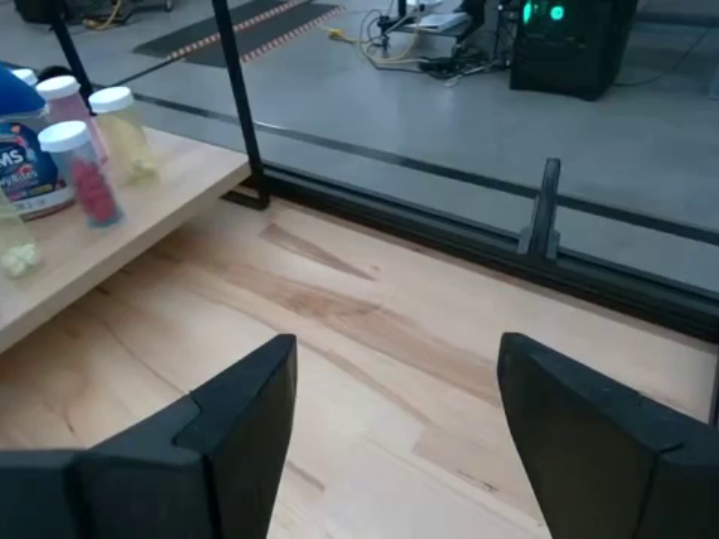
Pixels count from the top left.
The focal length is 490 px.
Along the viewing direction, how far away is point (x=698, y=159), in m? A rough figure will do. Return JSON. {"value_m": 1.89}
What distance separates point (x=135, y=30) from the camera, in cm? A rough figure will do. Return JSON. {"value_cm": 382}
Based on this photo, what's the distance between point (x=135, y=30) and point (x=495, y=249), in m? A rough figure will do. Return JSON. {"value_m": 4.38}
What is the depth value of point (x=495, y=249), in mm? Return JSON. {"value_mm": 314}
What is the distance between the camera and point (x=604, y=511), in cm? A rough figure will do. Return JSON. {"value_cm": 7}
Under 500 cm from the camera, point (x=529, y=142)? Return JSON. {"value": true}
